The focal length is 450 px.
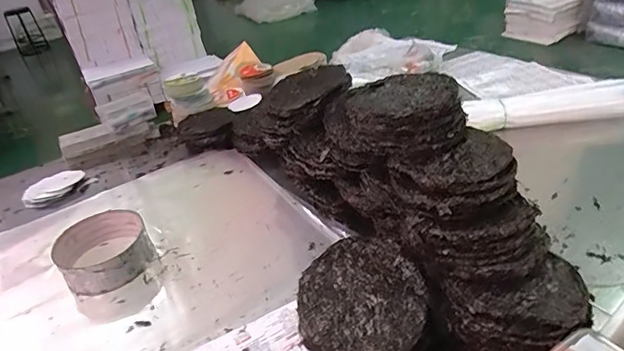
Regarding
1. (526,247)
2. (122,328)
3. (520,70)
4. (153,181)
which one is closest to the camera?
(526,247)

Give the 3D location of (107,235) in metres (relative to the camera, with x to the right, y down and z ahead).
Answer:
(-0.507, 0.148, 1.113)

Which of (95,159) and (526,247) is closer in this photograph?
(526,247)

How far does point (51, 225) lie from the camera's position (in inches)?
46.77

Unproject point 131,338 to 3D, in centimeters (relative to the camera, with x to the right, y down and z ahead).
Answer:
(-35.2, 31.8, 87.5)

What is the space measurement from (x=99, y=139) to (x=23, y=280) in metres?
0.58

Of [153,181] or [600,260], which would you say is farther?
[153,181]

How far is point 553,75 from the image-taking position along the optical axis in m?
1.67

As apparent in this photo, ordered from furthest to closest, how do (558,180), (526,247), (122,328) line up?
(558,180), (122,328), (526,247)

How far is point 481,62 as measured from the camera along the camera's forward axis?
5.963 feet

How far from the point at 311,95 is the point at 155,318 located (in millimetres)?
575

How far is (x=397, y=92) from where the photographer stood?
816 millimetres

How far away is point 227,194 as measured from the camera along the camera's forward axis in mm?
1249

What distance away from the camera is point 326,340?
2.141ft

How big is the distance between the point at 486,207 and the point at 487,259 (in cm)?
8.1

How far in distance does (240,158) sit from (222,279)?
1.669ft

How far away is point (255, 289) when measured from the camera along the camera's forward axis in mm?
959

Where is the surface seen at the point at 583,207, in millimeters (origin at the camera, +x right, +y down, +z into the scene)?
(631, 74, 1045)

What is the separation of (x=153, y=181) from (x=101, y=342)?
1.881ft

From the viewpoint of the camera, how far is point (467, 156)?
2.479 feet

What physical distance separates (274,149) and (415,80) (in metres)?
0.56

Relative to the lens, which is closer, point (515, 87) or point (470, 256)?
point (470, 256)

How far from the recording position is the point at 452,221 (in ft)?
2.38
